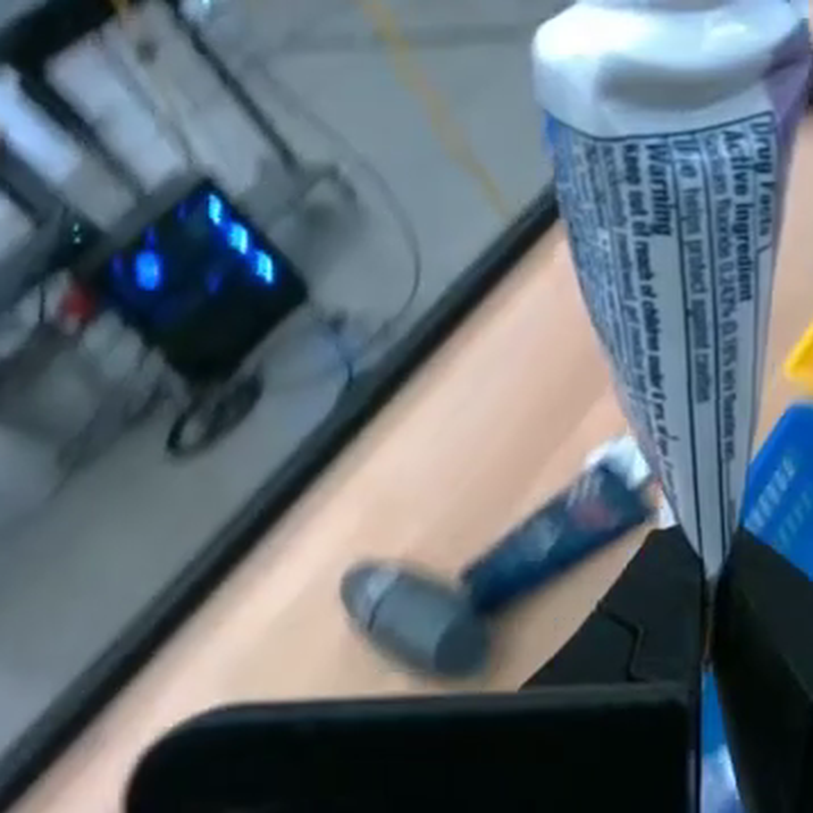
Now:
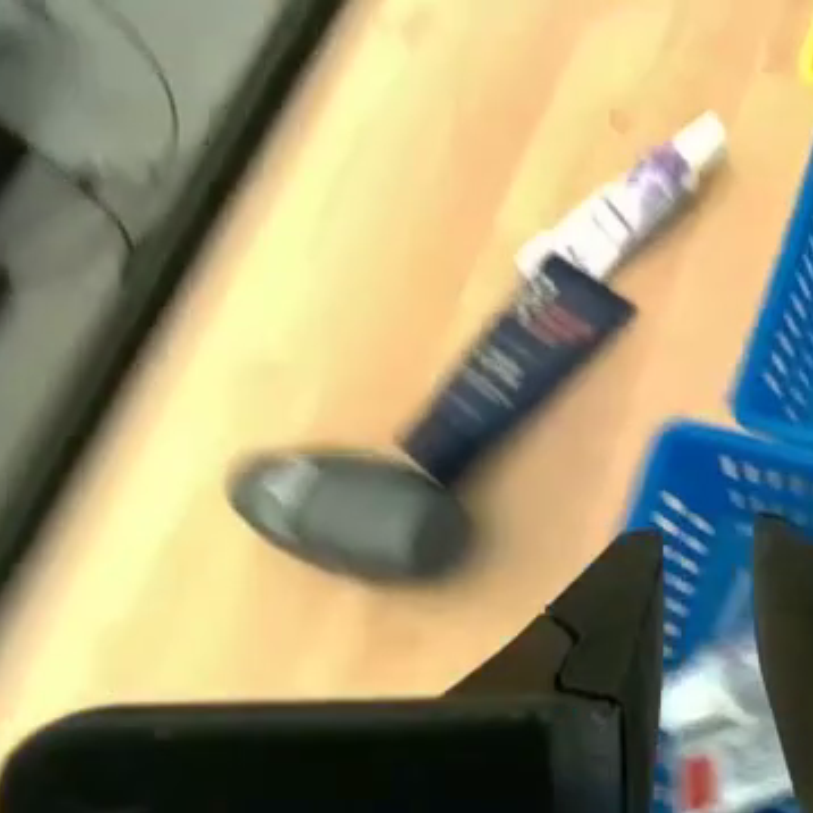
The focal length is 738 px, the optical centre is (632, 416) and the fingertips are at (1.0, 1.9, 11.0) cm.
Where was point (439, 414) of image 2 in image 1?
[492, 561]
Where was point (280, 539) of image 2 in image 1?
[362, 624]
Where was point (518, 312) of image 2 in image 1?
[569, 499]
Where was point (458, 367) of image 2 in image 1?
[516, 530]
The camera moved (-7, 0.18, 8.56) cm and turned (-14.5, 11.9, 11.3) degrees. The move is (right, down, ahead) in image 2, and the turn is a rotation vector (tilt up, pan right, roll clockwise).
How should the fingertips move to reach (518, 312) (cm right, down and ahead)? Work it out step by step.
In image 1: (569, 499)
Lens distortion: small
Without the rotation = (569, 499) rotated by (14.5, -11.9, -11.3) degrees = (409, 338)
Shift in x = 409 - 518 = -109 px
Pixels from centre = 409 - 632 = -223 px
Depth = (focal length · move right - pixels from centre · move ahead) / shift = (738 · (-7) - (-223) · 8.56) / (-109) = (-5166 - (-1908.88)) / (-109) = -3257.12 / (-109) = 29.9 cm
Right of the camera = (x - centre x) · depth / focal length = (518 - 632) · 29.9 / 738 = -4.6 cm
Down from the camera = (y - centre y) · depth / focal length = (312 - 416) · 29.9 / 738 = -4.2 cm
From the fingertips = (right, down, depth) - fingertips = (-4.6, -4.2, 29.9) - (1.0, 1.9, 11.0) = (-5.6, -6.1, 18.9) cm
Between the fingers? no
